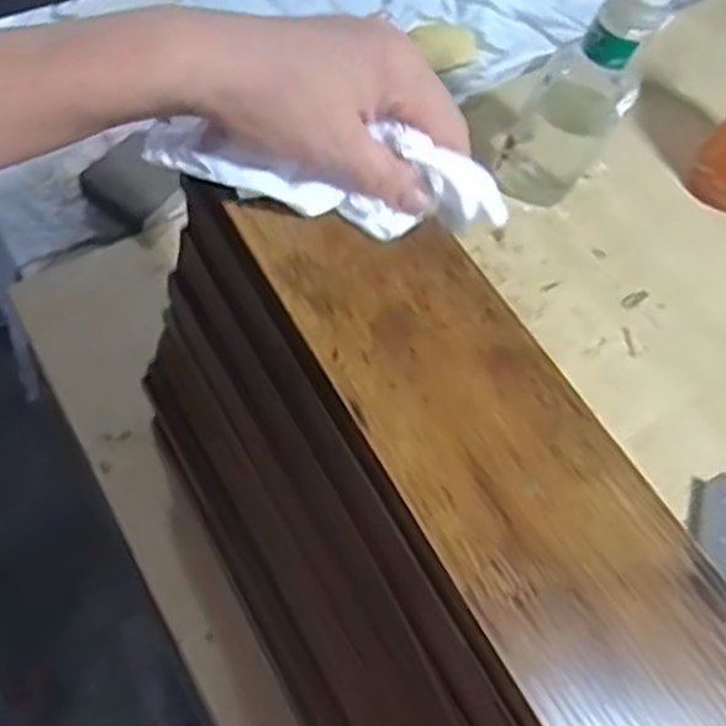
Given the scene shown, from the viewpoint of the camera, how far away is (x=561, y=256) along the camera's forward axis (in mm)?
701

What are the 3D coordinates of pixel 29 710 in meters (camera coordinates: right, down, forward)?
(-0.469, 0.470, 1.180)

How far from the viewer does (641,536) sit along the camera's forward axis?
0.331 metres

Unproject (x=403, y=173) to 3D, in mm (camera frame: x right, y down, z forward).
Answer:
(15, -82, 354)

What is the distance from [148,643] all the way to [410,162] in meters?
1.051

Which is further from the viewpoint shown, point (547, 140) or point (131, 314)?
point (547, 140)

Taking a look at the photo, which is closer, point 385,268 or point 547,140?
point 385,268

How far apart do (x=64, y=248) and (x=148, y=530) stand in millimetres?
228

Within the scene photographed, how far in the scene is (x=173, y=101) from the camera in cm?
30.6

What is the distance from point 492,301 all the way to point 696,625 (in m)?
0.128

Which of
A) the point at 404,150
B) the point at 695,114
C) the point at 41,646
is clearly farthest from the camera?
the point at 41,646

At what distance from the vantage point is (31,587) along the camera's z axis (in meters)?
1.234

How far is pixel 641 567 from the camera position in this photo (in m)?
0.325

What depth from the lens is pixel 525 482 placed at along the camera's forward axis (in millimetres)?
327

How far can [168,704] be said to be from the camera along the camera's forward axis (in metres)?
1.229

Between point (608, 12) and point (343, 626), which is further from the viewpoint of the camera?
point (608, 12)

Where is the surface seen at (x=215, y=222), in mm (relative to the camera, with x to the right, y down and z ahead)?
(-67, -63, 360)

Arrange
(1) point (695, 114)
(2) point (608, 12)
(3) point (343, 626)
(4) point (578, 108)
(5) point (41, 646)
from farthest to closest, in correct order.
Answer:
1. (5) point (41, 646)
2. (1) point (695, 114)
3. (4) point (578, 108)
4. (2) point (608, 12)
5. (3) point (343, 626)

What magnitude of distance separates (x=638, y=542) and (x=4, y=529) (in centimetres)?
117.9

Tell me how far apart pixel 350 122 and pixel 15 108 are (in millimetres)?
131

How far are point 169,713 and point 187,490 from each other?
82.8cm

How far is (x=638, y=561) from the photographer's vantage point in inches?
12.84

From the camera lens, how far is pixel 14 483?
1.319 meters
